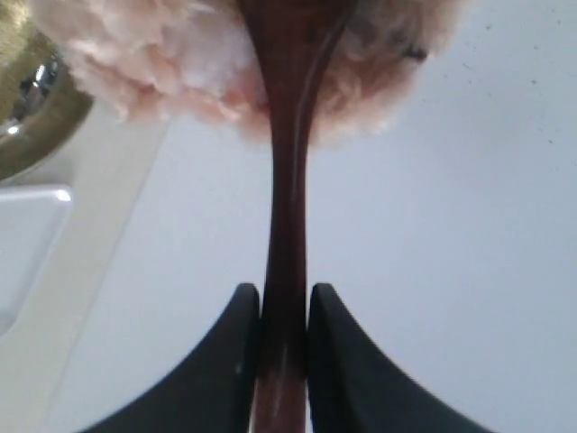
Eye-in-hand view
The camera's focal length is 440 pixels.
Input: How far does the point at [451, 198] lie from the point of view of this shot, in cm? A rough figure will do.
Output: ~48 centimetres
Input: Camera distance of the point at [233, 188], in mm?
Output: ~561 millimetres
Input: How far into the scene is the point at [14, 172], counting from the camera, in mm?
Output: ~294 millimetres
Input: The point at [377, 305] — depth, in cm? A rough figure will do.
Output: ~52 centimetres
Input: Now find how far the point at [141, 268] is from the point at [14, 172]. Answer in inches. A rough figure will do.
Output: ~14 inches
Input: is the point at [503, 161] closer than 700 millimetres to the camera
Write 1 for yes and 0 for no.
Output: 1
